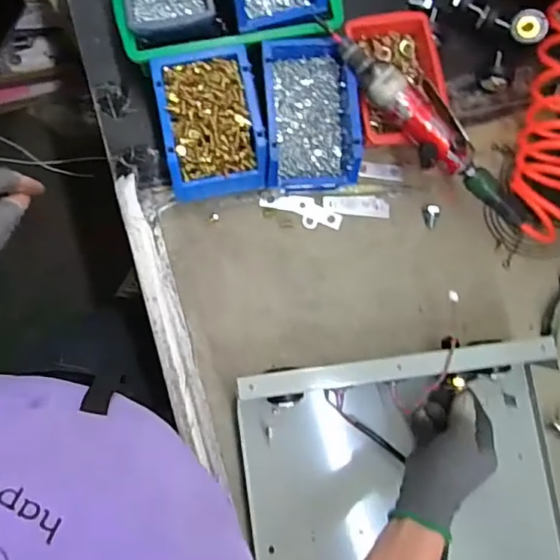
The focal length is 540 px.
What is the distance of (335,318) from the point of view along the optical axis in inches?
25.04

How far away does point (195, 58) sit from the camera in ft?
1.831

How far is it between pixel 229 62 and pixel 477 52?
30.6cm

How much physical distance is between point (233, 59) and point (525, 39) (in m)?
0.342

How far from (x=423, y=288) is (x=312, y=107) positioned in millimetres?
246

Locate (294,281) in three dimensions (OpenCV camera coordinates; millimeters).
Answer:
(16, 0, 636)

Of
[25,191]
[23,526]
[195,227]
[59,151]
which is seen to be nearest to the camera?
[23,526]

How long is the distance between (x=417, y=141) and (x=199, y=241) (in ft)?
0.870

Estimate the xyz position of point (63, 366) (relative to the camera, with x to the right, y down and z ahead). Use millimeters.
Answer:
(-224, 88, 557)

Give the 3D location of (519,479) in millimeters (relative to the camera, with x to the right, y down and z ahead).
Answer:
(251, 207, 634)

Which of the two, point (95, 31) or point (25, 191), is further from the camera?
point (95, 31)

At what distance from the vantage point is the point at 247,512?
605mm

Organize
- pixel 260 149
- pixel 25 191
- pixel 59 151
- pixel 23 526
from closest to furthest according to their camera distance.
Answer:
1. pixel 23 526
2. pixel 25 191
3. pixel 260 149
4. pixel 59 151

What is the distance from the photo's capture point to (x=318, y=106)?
0.604 meters

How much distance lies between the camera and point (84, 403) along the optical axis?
467 mm

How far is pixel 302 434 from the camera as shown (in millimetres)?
614

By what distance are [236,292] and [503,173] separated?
0.350 m

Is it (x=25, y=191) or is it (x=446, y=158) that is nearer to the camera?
(x=25, y=191)

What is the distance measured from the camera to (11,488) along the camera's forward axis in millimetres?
256

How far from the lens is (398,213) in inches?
25.77

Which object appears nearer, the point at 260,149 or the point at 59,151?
the point at 260,149

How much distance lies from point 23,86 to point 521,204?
0.859 metres

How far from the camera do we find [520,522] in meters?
0.636
